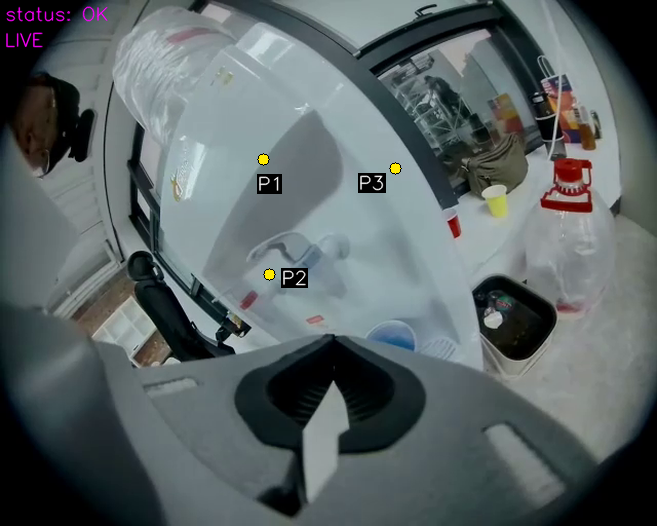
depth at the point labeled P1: 9.1 centimetres
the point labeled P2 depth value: 20.1 centimetres
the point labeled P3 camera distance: 8.1 centimetres
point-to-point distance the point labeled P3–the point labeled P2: 18.6 centimetres
